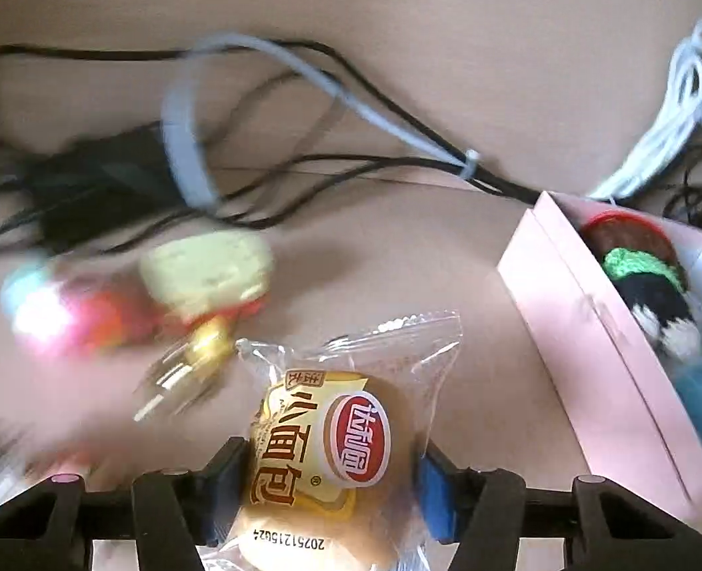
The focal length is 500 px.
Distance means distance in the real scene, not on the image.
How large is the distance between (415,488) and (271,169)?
28.1cm

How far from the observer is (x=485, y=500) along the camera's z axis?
0.275 feet

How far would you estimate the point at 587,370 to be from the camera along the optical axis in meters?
0.236

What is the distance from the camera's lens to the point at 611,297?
0.741 ft

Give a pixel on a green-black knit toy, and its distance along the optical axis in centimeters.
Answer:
(651, 281), 23.5 centimeters

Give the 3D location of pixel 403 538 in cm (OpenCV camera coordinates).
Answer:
(1.4, 6.3, 11.3)

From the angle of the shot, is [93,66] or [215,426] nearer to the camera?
[215,426]

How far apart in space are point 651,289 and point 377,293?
0.155 meters

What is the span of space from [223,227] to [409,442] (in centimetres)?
21.4

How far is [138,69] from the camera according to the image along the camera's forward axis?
282 millimetres

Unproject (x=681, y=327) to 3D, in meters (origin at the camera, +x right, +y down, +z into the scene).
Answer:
(0.172, 0.018, 0.219)

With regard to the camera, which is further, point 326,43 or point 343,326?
point 326,43

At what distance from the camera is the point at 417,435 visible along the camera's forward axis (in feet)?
0.417

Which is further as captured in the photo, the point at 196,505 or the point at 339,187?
the point at 339,187

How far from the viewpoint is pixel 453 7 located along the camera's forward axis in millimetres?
300

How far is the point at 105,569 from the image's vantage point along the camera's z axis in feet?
0.465

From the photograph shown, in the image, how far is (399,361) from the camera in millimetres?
140

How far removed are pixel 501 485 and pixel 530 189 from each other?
37.0 centimetres
